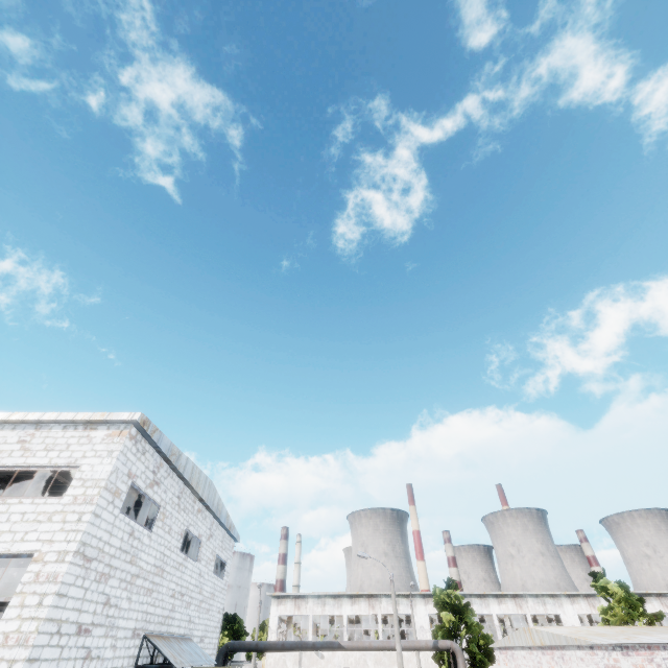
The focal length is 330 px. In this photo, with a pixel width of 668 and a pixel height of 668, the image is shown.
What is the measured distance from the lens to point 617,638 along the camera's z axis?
48.2 ft

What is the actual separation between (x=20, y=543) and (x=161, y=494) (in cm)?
516

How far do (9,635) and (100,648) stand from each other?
11.6 feet

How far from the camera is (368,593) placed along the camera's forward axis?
41219mm

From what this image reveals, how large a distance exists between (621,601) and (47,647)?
4013 cm

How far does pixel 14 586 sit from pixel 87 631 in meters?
22.2

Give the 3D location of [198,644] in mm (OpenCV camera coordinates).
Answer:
(-7626, 17519, 18844)

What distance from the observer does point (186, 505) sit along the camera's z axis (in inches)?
675

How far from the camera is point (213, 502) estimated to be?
66.5 ft

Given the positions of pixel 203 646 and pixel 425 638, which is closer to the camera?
pixel 203 646

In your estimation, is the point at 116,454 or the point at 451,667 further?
the point at 451,667

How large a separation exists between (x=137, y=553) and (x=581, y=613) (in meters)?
53.0

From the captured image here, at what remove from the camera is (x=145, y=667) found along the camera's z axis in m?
12.6

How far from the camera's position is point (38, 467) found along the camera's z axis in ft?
37.4

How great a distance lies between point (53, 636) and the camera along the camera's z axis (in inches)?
352

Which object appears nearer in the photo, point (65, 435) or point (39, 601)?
point (39, 601)

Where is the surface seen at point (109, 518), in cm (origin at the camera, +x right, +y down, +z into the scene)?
(-752, 616, 1116)

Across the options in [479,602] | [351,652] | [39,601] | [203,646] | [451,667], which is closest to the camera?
[39,601]

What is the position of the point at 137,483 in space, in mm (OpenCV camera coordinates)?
(-7529, 5732, 12781)

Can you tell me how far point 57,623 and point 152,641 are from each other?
5.82m

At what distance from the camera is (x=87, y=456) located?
455 inches

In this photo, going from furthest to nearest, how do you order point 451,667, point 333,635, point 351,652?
point 333,635
point 351,652
point 451,667

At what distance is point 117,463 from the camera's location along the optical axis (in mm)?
11586
